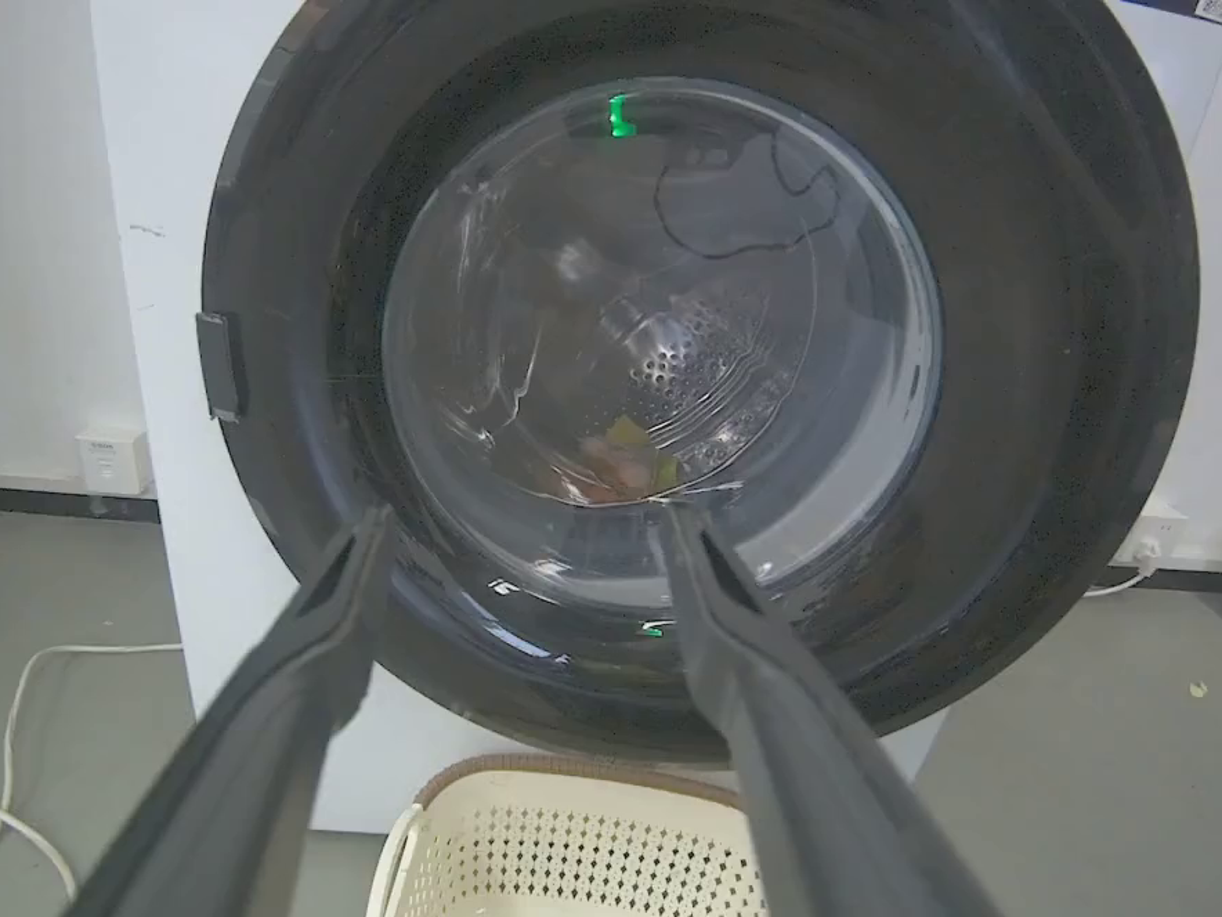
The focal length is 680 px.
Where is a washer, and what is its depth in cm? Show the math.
Position in the image: (615, 257)
Edge pixels: (148, 415), (1177, 415)
Size in the image = 1177 − 148 = 1029 px
Real size ≈ 56.9 cm
Depth = focal length × real size ÷ size in the image = 680 × 56.9 ÷ 1029 = 37.6 cm
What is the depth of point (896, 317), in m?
0.39
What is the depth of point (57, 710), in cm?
74.8
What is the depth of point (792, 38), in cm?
31.1
